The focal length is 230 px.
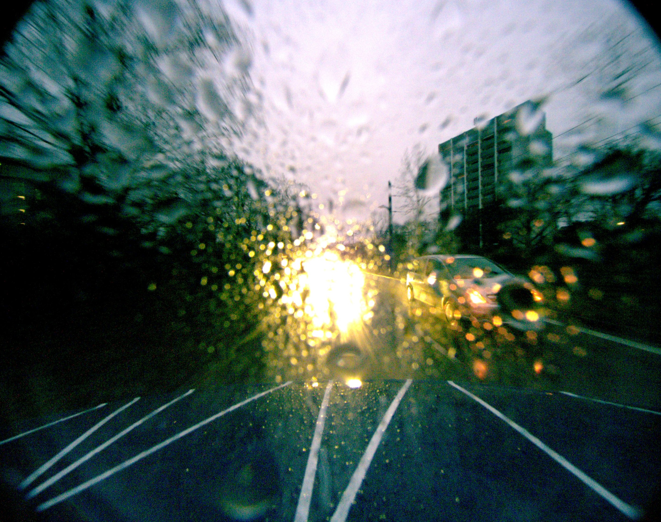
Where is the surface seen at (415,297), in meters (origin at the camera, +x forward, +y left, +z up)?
(7.07, -2.53, -1.02)

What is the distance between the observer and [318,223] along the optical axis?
3534 centimetres

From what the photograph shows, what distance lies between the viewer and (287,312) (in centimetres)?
772

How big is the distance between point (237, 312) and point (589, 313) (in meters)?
9.14

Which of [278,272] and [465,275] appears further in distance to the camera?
[278,272]

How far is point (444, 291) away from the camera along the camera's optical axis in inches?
222

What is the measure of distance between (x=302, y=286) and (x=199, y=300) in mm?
7495

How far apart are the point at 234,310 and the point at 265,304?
1452 millimetres

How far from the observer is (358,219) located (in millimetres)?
35256

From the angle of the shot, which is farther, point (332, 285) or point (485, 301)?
point (332, 285)

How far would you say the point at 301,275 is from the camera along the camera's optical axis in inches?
931

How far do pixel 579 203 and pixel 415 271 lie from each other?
27.2 m

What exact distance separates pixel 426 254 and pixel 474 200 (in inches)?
1090

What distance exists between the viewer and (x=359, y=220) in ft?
114

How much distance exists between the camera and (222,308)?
23.8 feet

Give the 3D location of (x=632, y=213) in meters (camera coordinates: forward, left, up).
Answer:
(23.19, -30.06, 5.02)

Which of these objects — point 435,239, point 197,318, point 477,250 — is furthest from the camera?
point 435,239

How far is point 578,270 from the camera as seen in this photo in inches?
877

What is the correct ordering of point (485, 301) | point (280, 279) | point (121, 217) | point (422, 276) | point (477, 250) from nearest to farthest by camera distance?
point (485, 301) < point (422, 276) < point (121, 217) < point (280, 279) < point (477, 250)

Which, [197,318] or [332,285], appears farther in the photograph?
[332,285]

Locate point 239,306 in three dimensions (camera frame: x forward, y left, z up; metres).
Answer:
(7.73, 3.09, -1.44)

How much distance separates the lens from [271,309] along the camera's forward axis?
7.62 metres

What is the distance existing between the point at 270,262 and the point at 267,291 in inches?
503
